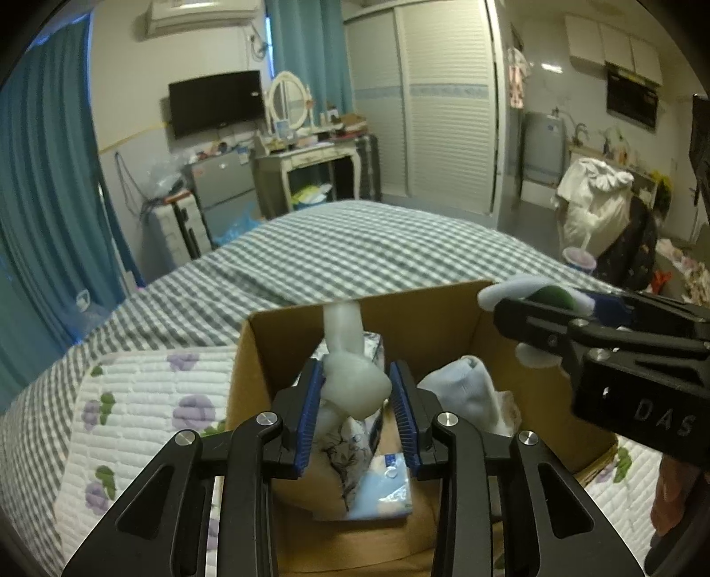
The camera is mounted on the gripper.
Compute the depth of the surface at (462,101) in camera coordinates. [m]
~1.56 m.
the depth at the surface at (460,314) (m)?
~0.23 m.
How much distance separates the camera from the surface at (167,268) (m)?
~1.58 m.
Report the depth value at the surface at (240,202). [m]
~1.59 m.
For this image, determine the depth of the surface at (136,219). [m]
~1.36 m.
